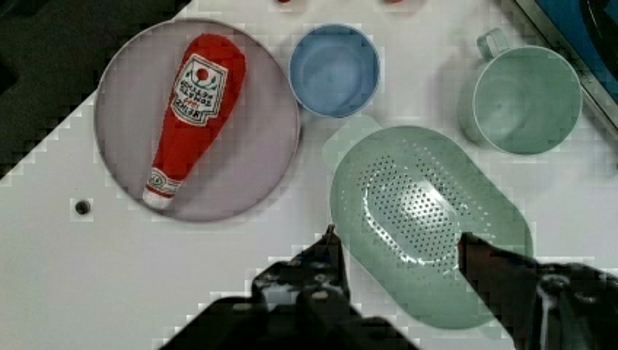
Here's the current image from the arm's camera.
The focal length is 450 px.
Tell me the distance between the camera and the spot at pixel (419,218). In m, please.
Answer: 0.546 m
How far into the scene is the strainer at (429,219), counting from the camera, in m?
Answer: 0.545 m
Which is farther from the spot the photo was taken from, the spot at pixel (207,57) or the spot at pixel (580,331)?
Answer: the spot at pixel (207,57)
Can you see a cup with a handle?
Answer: Yes, there is a green cup with a handle near the top right.
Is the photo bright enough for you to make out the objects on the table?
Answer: Yes, the table is well lit and the objects on it are easy to make out, though the image looks a bit blocky.
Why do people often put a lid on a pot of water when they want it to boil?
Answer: A lid keeps the heat in, so the water boils sooner.
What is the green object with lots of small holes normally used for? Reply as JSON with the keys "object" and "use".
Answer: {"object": "strainer", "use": "draining liquid from food"}
